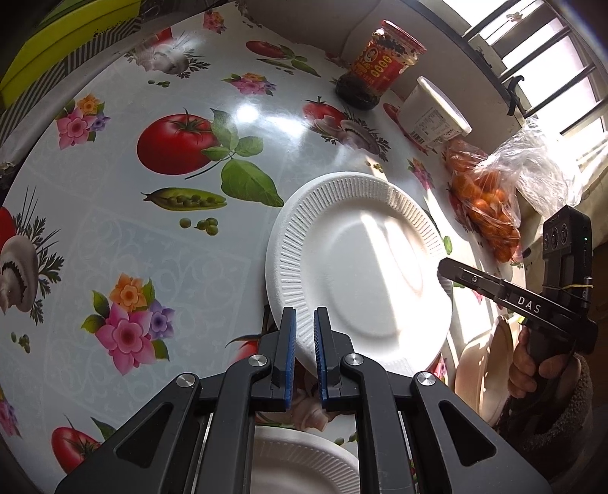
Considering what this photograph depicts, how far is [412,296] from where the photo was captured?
18.5 centimetres

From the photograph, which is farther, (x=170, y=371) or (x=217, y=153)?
(x=217, y=153)

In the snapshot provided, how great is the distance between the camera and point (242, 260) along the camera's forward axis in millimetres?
142

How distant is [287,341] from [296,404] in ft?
0.228

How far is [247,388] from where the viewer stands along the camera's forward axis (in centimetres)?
6.2

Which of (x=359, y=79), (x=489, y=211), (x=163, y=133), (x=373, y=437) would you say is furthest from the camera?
(x=489, y=211)

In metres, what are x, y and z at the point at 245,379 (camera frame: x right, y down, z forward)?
(-0.018, 0.040, 0.066)

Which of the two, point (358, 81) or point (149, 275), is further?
point (358, 81)

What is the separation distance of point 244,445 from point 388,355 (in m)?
0.140

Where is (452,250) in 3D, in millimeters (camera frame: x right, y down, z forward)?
(190, -5, 252)

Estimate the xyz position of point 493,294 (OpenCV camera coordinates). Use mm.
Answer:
(148, 31, 135)

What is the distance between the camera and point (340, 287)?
0.160 m

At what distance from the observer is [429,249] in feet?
0.659

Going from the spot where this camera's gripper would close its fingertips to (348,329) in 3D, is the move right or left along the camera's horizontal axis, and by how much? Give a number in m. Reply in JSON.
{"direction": "right", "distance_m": 0.032}

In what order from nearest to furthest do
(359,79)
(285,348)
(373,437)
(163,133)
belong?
(373,437), (285,348), (163,133), (359,79)

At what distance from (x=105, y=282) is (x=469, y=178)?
439 millimetres

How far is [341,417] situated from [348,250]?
123 mm

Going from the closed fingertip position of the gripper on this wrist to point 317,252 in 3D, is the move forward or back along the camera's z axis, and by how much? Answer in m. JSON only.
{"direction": "forward", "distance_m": 0.029}

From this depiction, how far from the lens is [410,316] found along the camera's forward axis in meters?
0.178

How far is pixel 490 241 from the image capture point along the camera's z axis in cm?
32.5

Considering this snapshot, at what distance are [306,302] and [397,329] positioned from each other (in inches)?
3.28

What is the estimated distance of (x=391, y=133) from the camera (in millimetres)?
288

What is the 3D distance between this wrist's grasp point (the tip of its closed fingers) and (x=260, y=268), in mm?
40

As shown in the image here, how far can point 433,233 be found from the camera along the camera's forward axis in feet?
0.662

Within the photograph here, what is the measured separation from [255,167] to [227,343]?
5.01 inches

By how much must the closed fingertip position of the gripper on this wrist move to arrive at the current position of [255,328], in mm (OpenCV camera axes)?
(-28, 9, 1)

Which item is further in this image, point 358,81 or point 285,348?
point 358,81
